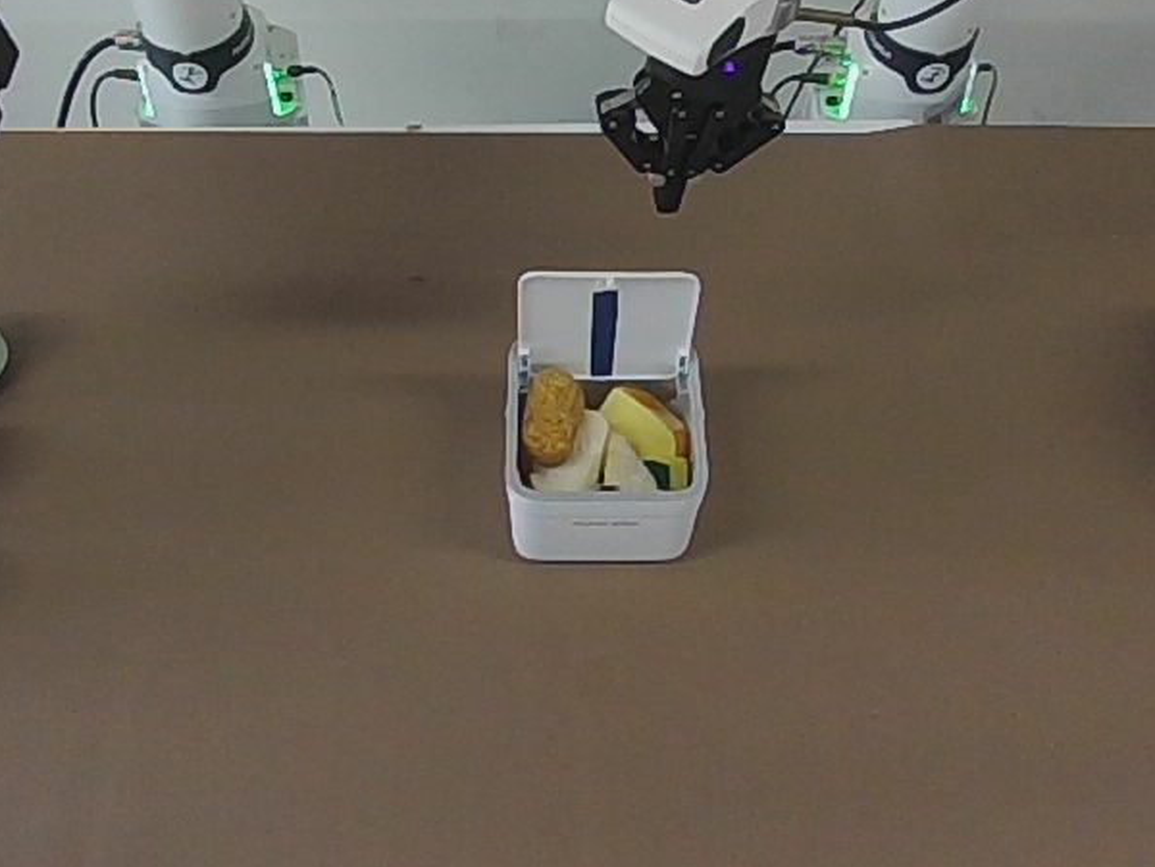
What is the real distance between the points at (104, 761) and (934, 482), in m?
0.687
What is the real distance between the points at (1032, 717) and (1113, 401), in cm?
31.5
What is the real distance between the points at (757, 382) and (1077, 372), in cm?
29.1
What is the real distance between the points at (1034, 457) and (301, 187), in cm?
73.8
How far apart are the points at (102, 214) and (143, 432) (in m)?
0.269
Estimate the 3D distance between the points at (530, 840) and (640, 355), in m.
0.367
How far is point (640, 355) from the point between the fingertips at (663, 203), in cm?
14.0
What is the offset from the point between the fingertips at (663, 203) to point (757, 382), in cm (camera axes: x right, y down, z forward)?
10.1, 13.3, 21.1
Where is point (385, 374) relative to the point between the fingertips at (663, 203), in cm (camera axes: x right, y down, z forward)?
-23.2, 12.6, 20.2
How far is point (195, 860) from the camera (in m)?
0.816
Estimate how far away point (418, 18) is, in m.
1.907
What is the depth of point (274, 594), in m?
0.931
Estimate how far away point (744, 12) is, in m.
0.645
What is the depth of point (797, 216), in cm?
117.8
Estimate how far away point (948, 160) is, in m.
1.214
